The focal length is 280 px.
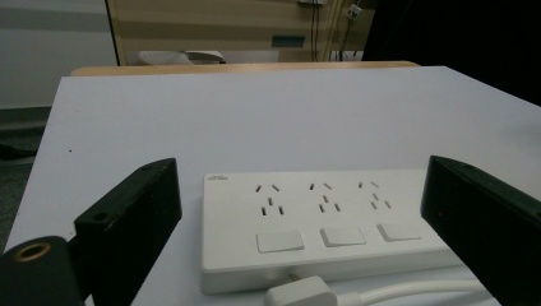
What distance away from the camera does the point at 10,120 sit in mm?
1334

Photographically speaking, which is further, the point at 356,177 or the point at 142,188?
the point at 356,177

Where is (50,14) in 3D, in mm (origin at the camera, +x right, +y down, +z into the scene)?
(-934, -588, 1165)

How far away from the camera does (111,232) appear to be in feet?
0.206

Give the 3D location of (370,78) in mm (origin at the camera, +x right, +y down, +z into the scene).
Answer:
(197, -148, 545)

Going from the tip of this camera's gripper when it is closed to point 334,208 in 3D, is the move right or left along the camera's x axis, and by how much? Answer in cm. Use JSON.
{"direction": "right", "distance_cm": 3.9}

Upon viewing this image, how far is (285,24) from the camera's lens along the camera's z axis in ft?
5.213

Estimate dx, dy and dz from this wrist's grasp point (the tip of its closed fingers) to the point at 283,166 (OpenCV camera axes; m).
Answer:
(0.004, 0.006, 0.171)

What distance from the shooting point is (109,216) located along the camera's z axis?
6.4 cm

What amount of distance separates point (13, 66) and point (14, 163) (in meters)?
0.435

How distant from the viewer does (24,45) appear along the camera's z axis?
3.915 ft

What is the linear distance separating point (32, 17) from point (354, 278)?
1.570 meters

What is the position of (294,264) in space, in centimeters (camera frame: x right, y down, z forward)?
(1.4, 6.7, 16.6)

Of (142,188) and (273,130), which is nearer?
(142,188)

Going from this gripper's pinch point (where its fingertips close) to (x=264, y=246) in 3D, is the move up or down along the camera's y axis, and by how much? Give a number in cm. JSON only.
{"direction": "down", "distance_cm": 5.1}

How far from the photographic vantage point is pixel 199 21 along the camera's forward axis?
1422 mm

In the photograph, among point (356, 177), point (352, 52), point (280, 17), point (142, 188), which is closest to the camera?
point (142, 188)

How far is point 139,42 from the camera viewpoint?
1.386 metres

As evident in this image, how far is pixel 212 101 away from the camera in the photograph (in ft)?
1.247

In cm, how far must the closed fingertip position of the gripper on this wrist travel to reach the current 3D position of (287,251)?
8.0

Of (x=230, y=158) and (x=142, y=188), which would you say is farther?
(x=230, y=158)

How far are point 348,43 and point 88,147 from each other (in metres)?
1.823

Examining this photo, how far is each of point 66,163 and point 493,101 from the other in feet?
2.267

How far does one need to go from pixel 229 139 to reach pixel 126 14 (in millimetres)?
1328

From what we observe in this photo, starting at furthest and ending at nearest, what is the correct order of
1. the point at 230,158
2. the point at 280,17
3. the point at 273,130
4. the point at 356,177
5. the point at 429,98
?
the point at 280,17 > the point at 429,98 > the point at 273,130 > the point at 230,158 > the point at 356,177

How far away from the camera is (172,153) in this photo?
0.906 ft

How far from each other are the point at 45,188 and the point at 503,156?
50.9cm
